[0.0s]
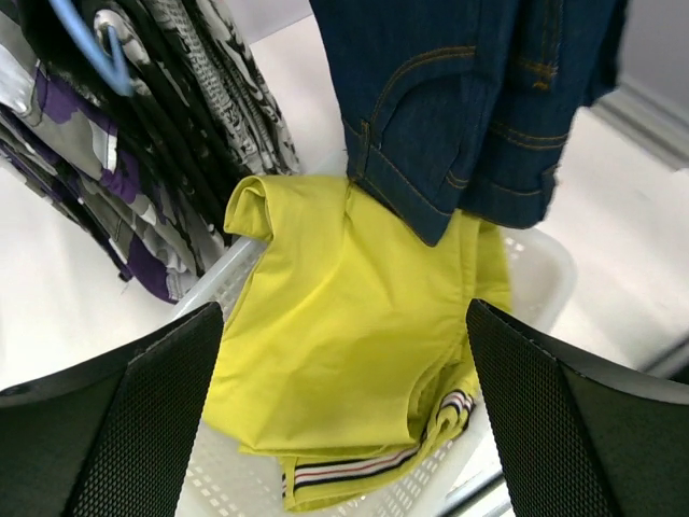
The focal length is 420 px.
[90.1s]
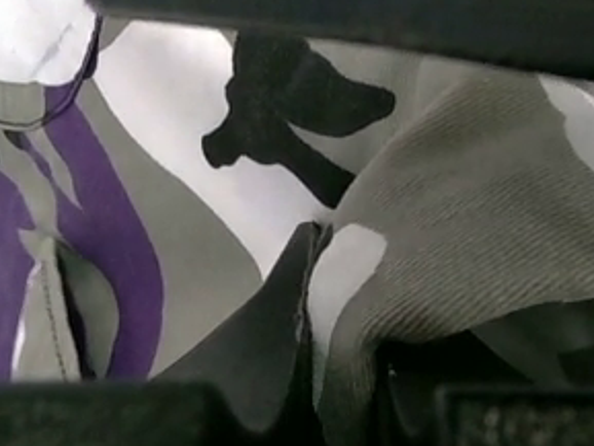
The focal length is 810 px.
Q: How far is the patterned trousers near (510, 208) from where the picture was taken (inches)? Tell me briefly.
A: Close to 4.1 inches.
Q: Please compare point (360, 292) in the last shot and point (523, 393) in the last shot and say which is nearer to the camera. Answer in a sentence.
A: The nearer one is point (523, 393) in the last shot.
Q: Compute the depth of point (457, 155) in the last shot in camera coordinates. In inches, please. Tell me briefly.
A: Roughly 4.4 inches.
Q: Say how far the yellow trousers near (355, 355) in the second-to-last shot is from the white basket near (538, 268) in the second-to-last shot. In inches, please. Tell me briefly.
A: Estimated: 7.3 inches.
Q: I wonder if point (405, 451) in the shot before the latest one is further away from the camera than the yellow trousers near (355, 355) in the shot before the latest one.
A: nope
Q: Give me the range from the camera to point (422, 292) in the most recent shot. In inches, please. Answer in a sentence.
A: The camera is 3.7 inches from point (422, 292) in the most recent shot.
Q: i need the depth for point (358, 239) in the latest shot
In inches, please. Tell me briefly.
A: 4.2 inches, roughly.
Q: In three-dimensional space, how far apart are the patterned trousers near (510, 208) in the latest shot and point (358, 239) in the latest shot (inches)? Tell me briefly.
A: 0.8 inches or so.
